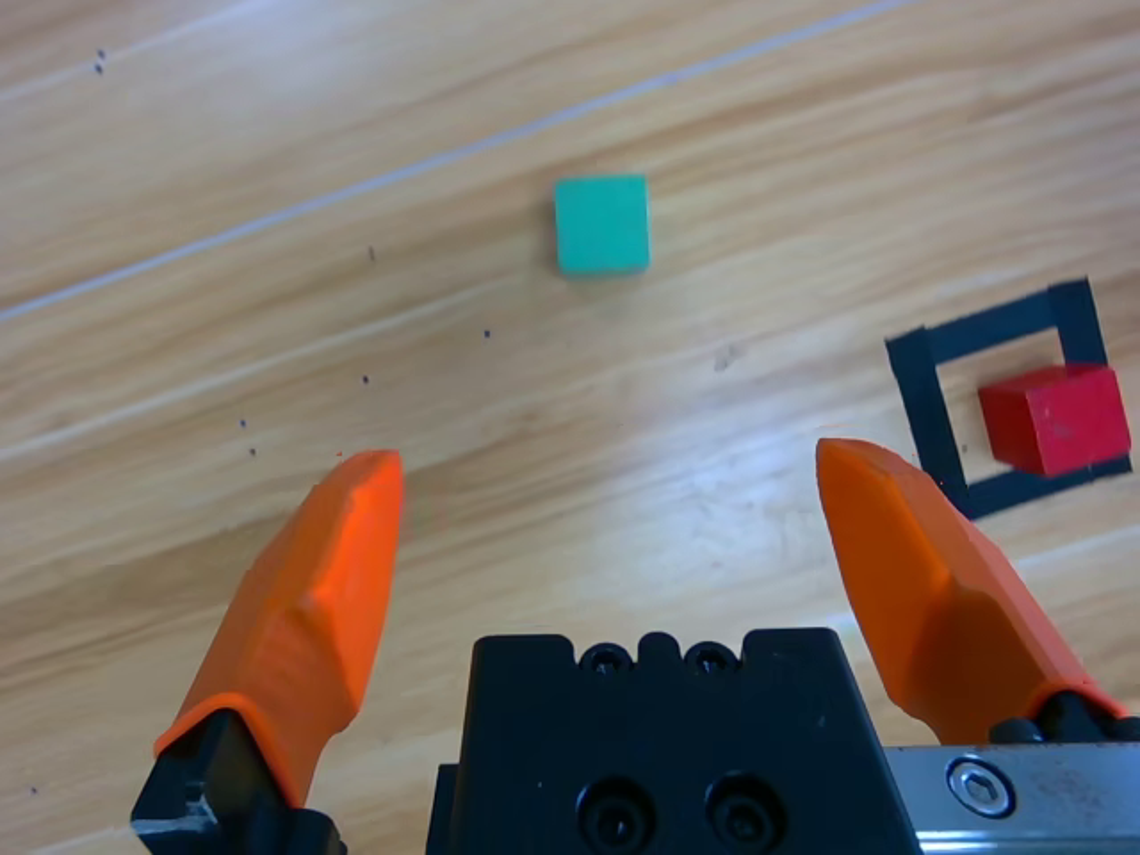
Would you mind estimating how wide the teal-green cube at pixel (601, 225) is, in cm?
It's about 4.1 cm across.
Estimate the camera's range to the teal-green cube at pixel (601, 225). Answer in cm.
Estimated at 30.7 cm.
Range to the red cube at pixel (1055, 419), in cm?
That's 31.0 cm.
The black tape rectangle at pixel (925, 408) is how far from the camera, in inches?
Roughly 13.8 in.
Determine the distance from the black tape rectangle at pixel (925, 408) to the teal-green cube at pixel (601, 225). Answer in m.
Close to 0.189 m.
